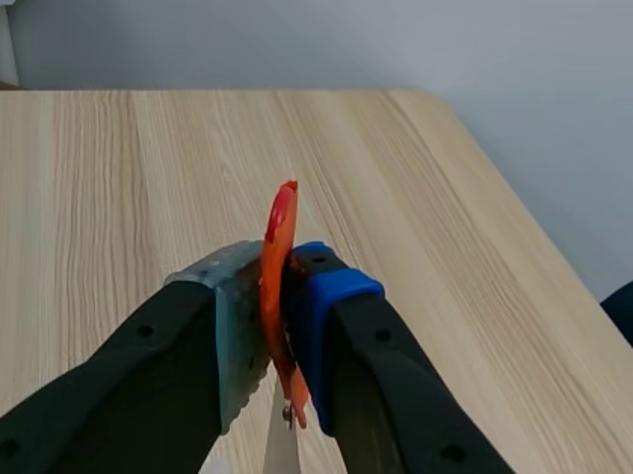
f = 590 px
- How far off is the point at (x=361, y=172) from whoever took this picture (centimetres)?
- 63.0 centimetres.
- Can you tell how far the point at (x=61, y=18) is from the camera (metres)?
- 0.861 metres.
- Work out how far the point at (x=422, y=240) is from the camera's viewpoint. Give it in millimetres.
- 571 millimetres.
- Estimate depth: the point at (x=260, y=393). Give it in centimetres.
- 42.4 centimetres.
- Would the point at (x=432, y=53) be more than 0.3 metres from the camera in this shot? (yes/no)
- Yes.
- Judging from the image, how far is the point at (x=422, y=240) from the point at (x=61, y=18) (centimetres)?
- 63.5 centimetres.
